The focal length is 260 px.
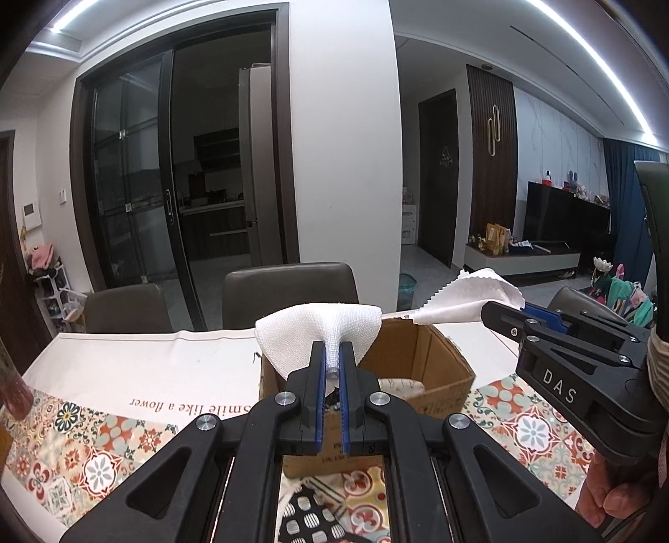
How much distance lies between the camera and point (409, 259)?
311.1 cm

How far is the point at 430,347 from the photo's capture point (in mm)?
344

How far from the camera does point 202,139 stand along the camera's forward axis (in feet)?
8.93

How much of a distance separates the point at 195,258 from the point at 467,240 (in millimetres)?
3382

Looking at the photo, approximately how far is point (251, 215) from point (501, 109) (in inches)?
104.85

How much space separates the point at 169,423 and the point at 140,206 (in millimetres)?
1481

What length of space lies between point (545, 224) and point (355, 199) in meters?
2.59

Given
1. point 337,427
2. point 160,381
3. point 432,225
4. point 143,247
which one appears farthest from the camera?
point 432,225

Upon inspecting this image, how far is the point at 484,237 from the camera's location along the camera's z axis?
229.0 centimetres

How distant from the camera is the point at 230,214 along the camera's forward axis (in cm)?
306.8

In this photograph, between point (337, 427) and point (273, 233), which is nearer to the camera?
point (337, 427)

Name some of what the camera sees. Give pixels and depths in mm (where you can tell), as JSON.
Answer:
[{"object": "pale fabric", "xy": [401, 384], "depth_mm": 327}, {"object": "white waffle-textured cloth", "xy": [301, 329], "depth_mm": 128}, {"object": "black-and-white patterned fabric", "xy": [309, 518]}, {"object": "floral patterned cloth", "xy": [96, 455]}, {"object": "zigzag cloth", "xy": [472, 292], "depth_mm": 164}, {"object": "open cardboard box", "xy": [422, 355], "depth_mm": 366}]

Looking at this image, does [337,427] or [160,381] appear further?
[160,381]

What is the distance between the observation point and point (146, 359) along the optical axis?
487 mm

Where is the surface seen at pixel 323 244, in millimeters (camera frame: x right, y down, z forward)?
(-43, -216, 1410)

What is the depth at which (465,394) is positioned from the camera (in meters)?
0.24

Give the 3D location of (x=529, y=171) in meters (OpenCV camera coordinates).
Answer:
(2.255, -1.285, 2.070)

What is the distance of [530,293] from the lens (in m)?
2.11
